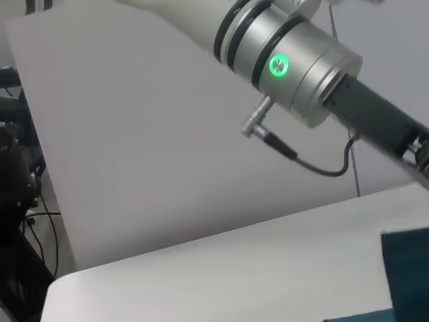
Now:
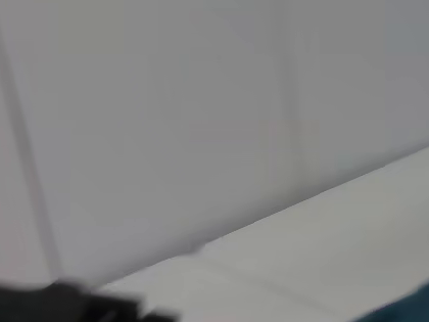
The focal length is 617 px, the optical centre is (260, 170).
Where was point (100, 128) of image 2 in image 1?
[404, 42]
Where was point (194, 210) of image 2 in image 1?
out of view
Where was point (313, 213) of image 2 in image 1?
out of view
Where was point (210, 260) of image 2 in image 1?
out of view
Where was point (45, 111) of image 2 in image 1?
[358, 25]
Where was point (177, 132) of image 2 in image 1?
out of view
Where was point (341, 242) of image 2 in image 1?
out of view
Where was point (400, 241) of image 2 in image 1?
out of view
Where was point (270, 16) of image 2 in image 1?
out of view
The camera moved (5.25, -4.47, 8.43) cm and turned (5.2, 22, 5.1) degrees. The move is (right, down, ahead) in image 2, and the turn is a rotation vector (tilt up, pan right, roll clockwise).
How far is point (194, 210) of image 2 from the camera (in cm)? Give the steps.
Same point in image 1: out of view, so can't triangulate
Depth ≈ 88.3 cm
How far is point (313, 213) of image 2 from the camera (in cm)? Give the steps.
Same point in image 1: out of view, so can't triangulate
Depth ≈ 88.4 cm
